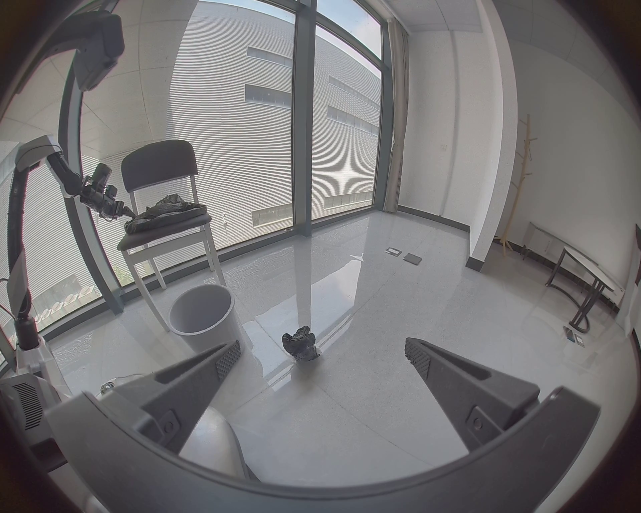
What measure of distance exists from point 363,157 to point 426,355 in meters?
2.377

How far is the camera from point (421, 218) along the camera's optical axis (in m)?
2.305

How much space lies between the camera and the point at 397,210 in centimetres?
254.7

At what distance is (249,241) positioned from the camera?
1.276 metres

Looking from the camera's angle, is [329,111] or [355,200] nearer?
[329,111]

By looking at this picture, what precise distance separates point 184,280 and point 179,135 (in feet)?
2.893

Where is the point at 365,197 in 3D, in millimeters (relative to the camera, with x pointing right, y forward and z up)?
(635, 2320, 843)

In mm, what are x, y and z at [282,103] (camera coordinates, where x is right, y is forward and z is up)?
(-286, 1036, 1184)

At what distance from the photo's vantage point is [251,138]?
3.322ft

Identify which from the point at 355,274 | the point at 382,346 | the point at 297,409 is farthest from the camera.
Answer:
the point at 355,274

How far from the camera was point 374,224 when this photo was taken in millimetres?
1933

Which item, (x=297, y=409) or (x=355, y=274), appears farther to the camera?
(x=355, y=274)

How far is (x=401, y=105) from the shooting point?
1.667 meters

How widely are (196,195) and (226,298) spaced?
2.119ft

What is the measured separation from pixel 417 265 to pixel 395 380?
2.922ft

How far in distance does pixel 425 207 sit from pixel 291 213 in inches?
79.12

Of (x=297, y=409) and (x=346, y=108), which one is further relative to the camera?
(x=346, y=108)

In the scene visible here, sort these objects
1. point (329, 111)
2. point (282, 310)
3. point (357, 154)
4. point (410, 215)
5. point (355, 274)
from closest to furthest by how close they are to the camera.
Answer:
point (282, 310) → point (355, 274) → point (329, 111) → point (357, 154) → point (410, 215)

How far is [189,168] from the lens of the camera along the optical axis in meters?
0.705

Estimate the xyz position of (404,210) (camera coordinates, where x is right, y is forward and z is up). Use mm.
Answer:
(1308, 2475, 727)

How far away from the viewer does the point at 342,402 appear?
0.446m

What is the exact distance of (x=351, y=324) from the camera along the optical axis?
2.396 feet

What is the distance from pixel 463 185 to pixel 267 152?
7.947 feet
